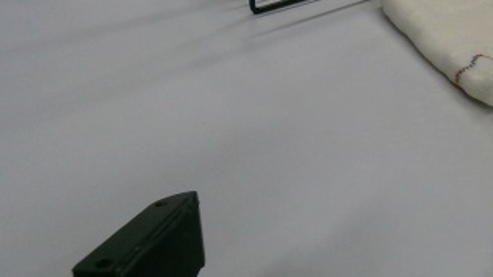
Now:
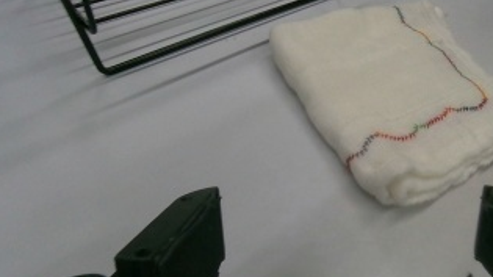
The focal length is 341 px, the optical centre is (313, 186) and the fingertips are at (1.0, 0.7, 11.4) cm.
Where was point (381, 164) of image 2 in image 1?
[488, 73]
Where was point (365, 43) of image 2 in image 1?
out of view
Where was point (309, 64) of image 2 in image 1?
[416, 8]
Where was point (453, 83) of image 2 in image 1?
out of view
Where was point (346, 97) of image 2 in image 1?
[450, 31]
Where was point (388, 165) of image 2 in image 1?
out of view
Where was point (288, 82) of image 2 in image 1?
[397, 25]
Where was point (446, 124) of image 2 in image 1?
out of view
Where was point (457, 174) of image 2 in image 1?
out of view
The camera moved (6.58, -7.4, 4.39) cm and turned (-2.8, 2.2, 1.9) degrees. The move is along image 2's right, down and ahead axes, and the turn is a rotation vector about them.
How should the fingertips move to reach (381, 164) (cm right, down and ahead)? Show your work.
In image 1: (488, 73)
Lens distortion: small
Corrected for the turn = (488, 73) rotated by (2.8, -2.2, -1.9) degrees = (471, 51)
Shift in y = 51 - 164 = -113 px
Pixels from centre = 51 - 186 = -135 px
Depth = (focal length × move down - pixels from centre × move ahead) / shift = (341 × (-7.4) - (-135) × 4.39) / (-113) = (-2523.4 - (-592.65)) / (-113) = -1930.75 / (-113) = 17.1 cm
Right of the camera = (x - centre x) × depth / focal length = (381 - 313) × 17.1 / 341 = 3.4 cm
Down from the camera = (y - centre y) × depth / focal length = (164 - 186) × 17.1 / 341 = -1.1 cm
From the fingertips = (right, down, depth) - fingertips = (3.4, -1.1, 17.1) - (1.0, 0.7, 11.4) = (2.4, -1.8, 5.7) cm
If I closed now, would that point be between the fingertips? no
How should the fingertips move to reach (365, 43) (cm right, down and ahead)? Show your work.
In image 1: out of view, so can't triangulate
Depth ≈ 22.4 cm
Right of the camera = (x - centre x) × depth / focal length = (365 - 313) × 22.4 / 341 = 3.4 cm
Down from the camera = (y - centre y) × depth / focal length = (43 - 186) × 22.4 / 341 = -9.4 cm
From the fingertips = (right, down, depth) - fingertips = (3.4, -9.4, 22.4) - (1.0, 0.7, 11.4) = (2.4, -10.1, 11.0) cm
If I closed now, would that point be between the fingertips? no
